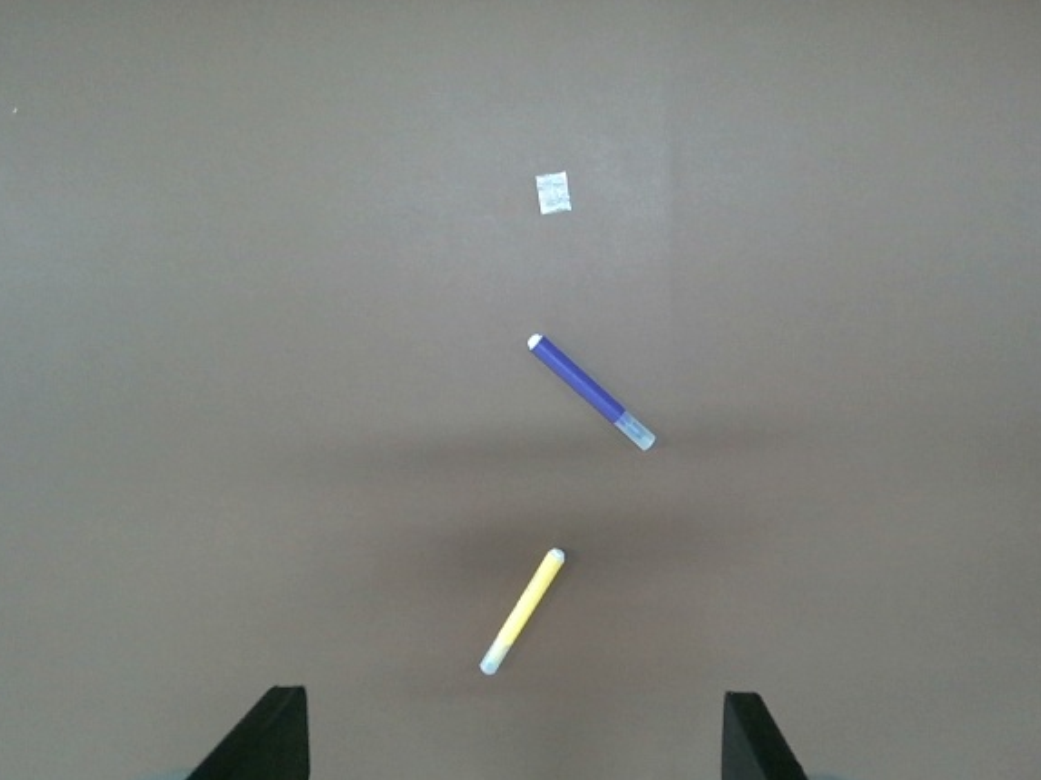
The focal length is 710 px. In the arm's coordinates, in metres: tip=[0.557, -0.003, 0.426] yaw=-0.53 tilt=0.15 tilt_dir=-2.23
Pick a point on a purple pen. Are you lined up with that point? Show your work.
Purple pen: at (543, 347)
Spot straight below the gripper: (559, 396)
Gap right in the image ≈ -0.012 m
Gap up in the image ≈ 0.040 m
Image right, in the arm's axes = (cos(yaw), sin(yaw)) = (cos(-0.53), sin(-0.53)) = (0.863, -0.506)
Image up, in the arm's axes = (-sin(yaw), cos(yaw)) = (0.506, 0.863)
Move = gap right × image right + gap up × image up = -0.012 × (0.863, -0.506) + 0.040 × (0.506, 0.863) = (0.010, 0.041) m
Goal = tip + move = (0.557, -0.003) + (0.010, 0.041) = (0.567, 0.038) m
Length of the move = √(0.010² + 0.041²) = 0.042 m
Lined up (within 0.02 m)? 0.042 ≥ 0.02, so no
